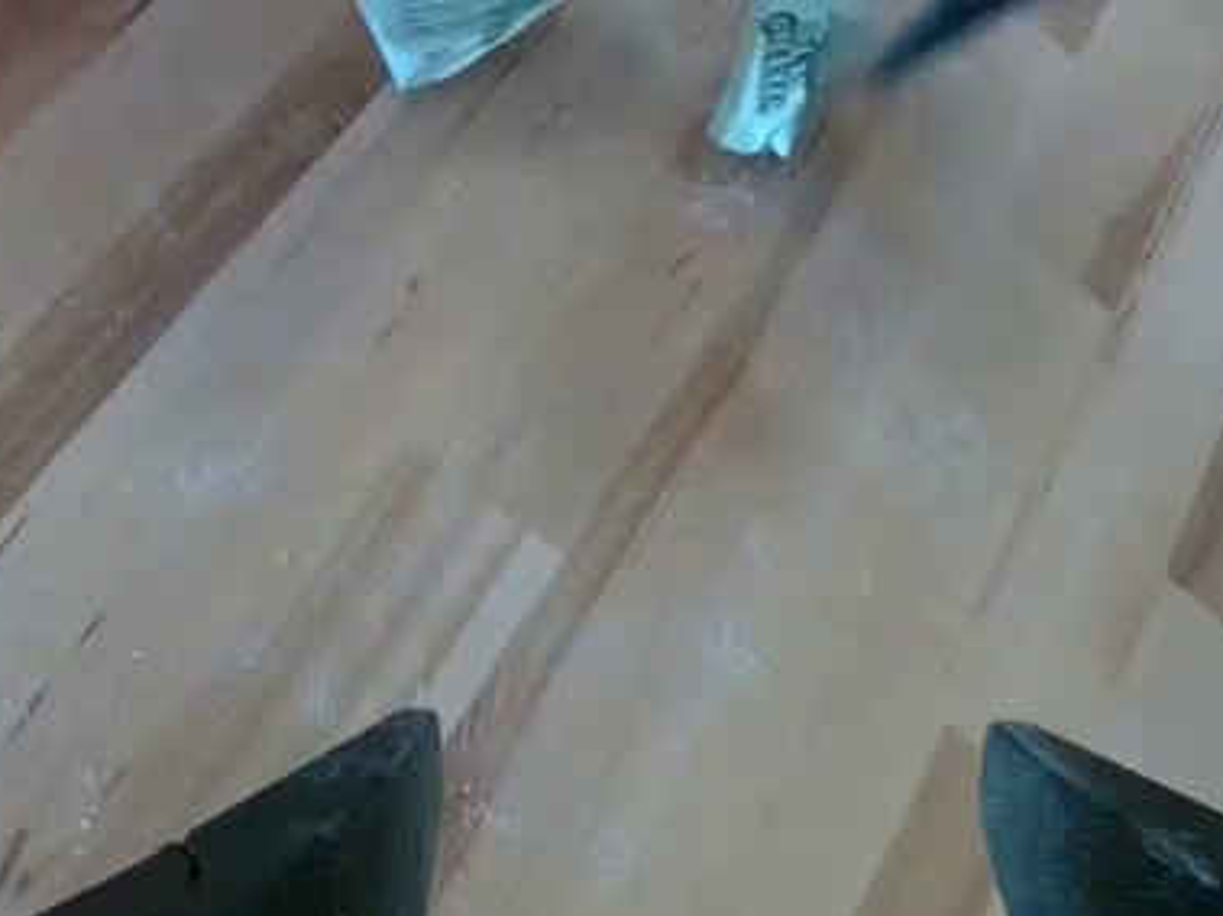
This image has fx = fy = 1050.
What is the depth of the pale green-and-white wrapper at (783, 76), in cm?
25.0
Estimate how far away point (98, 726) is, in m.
0.183
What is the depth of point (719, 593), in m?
0.227
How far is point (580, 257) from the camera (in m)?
0.231
